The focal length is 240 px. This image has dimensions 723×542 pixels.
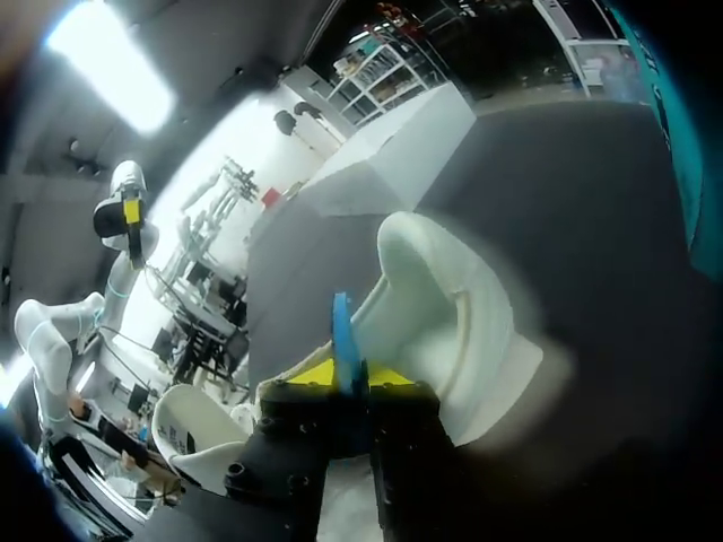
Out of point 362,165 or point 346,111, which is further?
point 346,111

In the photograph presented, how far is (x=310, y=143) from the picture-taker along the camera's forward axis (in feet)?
14.024

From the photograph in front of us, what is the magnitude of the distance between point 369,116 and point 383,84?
3.540ft

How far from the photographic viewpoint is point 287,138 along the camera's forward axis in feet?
13.376

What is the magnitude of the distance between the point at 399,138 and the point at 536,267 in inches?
9.89

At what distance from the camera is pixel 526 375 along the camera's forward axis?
0.110 m

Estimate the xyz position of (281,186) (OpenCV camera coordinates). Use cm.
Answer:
(-140.8, -169.1, 430.1)

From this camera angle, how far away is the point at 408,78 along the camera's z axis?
2.509 m

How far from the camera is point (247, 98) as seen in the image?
3523mm

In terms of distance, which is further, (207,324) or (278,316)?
(207,324)

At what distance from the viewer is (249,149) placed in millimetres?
3863

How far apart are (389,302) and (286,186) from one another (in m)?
4.739

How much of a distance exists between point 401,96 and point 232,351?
410.5 cm

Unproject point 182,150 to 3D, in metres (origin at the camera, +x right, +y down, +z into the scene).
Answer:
(-3.339, -2.392, 3.289)

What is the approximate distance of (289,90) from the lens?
3814mm

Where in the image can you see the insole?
(343, 332)

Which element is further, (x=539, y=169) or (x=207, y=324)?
(x=207, y=324)

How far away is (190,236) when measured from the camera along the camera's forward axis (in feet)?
4.225
